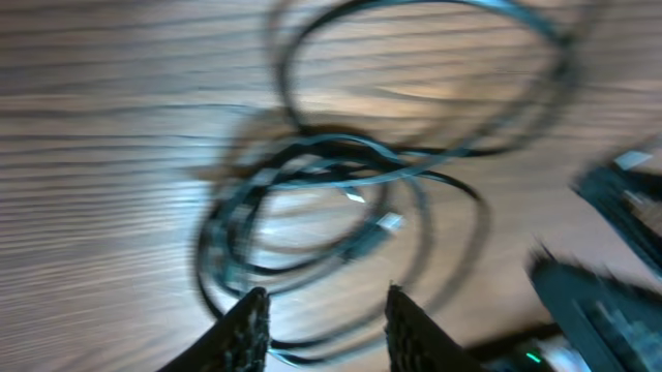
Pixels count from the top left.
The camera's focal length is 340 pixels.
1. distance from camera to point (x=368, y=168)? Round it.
Approx. 0.18 m.
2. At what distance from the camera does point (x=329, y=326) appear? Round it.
Approx. 0.28 m.
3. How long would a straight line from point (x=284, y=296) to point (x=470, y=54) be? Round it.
Approx. 0.19 m.
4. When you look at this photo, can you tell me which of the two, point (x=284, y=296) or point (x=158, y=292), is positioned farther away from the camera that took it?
Point (x=284, y=296).
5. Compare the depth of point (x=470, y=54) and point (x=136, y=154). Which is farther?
Point (x=470, y=54).
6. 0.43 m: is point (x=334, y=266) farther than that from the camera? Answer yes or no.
No.
